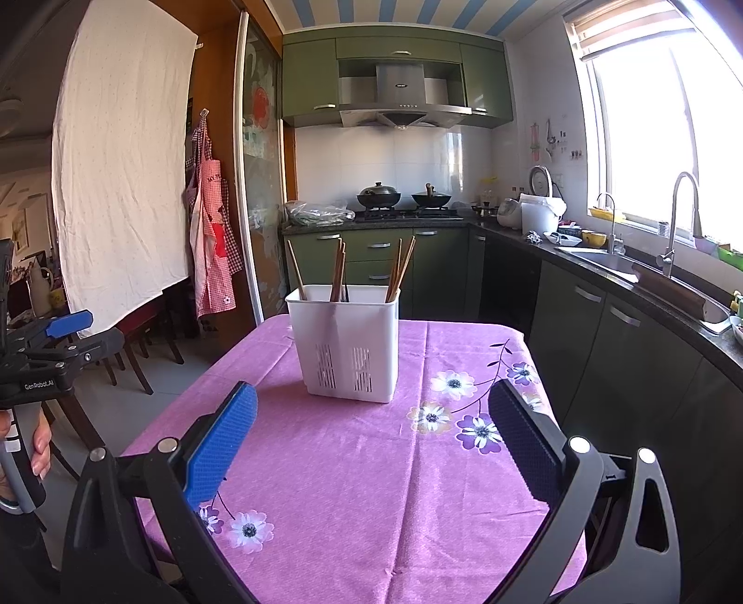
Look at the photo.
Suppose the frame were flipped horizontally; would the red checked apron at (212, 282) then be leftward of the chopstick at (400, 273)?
no
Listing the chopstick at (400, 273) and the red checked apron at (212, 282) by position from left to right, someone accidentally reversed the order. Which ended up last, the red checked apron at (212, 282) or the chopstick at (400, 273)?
the red checked apron
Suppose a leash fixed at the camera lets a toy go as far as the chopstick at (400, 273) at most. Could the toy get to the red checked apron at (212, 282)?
no
